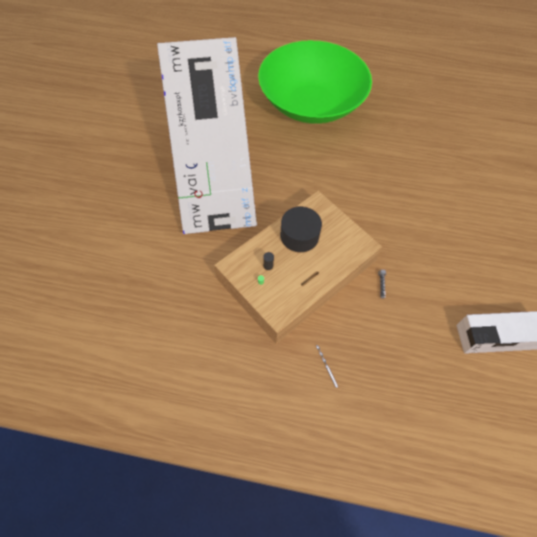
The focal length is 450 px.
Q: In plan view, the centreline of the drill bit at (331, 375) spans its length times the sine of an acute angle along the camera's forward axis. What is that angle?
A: 68 degrees
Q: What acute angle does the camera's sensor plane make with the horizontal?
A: 29 degrees
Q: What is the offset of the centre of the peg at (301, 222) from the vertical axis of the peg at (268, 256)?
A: 0.057 metres
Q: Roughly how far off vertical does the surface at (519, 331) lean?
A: 90 degrees
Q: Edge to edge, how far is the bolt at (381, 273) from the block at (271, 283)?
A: 0.013 metres
